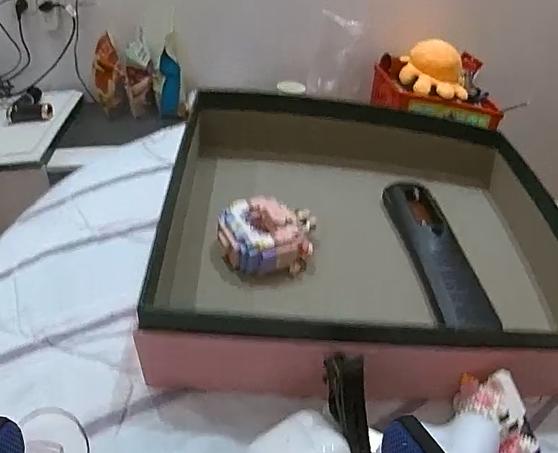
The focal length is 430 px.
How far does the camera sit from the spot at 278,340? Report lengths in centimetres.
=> 17.9 cm.
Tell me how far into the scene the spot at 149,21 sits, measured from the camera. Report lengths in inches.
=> About 41.4 in.
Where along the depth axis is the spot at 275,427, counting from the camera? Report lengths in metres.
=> The depth is 0.179 m.
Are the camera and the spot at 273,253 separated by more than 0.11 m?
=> Yes
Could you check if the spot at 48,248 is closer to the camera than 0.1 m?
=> No
